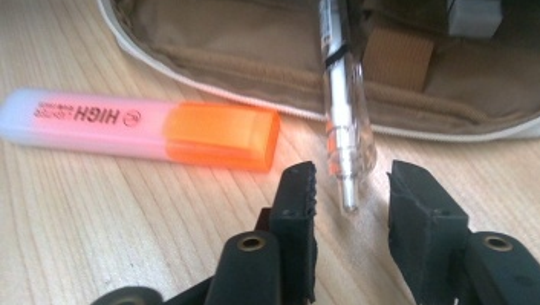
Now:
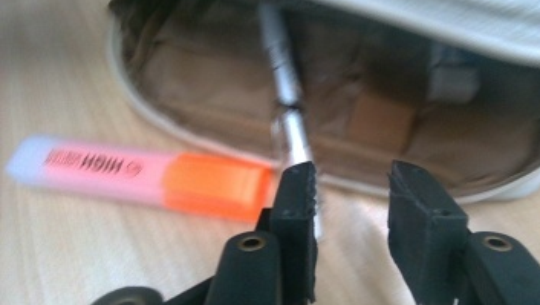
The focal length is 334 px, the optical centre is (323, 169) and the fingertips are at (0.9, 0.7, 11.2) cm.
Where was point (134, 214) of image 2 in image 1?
[134, 168]
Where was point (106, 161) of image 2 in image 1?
[100, 113]
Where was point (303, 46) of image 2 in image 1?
out of view
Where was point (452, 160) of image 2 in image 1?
[474, 96]
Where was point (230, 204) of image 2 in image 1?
[239, 153]
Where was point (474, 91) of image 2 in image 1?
[497, 24]
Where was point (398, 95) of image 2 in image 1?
[414, 32]
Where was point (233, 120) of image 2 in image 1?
[237, 63]
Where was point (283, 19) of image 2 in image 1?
out of view
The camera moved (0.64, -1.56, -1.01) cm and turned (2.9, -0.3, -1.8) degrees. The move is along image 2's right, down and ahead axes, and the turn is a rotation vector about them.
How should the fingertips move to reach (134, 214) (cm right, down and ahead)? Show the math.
Same point in image 1: (134, 168)
Lens distortion: small
Without the rotation = (134, 168) rotated by (-2.9, 0.3, 1.8) degrees = (136, 179)
Disparity in y = 179 − 214 = -35 px
Pixels from centre = 179 − 169 = 10 px
Depth = (focal length × move down − pixels from centre × move ahead) ÷ disparity = (334 × (-1.56) − 10 × (-1.01)) ÷ (-35) = (-521.04 − (-10.1)) ÷ (-35) = -510.94 ÷ (-35) = 14.6 cm
Right of the camera = (x − centre x) × depth ÷ focal length = (134 − 323) × 14.6 ÷ 334 = -8.3 cm
Down from the camera = (y − centre y) × depth ÷ focal length = (214 − 169) × 14.6 ÷ 334 = 2.0 cm
Offset = (right, down, depth) − fingertips = (-8.3, 2.0, 14.6) − (0.9, 0.7, 11.2) = (-9.2, 1.3, 3.4) cm
Between the fingers? no
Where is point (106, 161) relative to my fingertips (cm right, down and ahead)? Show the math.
Same point in image 1: (100, 113)
Lens distortion: small
Without the rotation = (100, 113) rotated by (-2.9, 0.3, 1.8) degrees = (106, 124)
Disparity in y = 124 − 161 = -37 px
Pixels from centre = 124 − 169 = -45 px
Depth = (focal length × move down − pixels from centre × move ahead) ÷ disparity = (334 × (-1.56) − (-45) × (-1.01)) ÷ (-37) = (-521.04 − 45.45) ÷ (-37) = -566.49 ÷ (-37) = 15.3 cm
Right of the camera ≈ -10.1 cm
Down from the camera ≈ -0.4 cm
Offset = (right, down, depth) − fingertips = (-10.1, -0.4, 15.3) − (0.9, 0.7, 11.2) = (-11.0, -1.1, 4.1) cm
Between the fingers? no
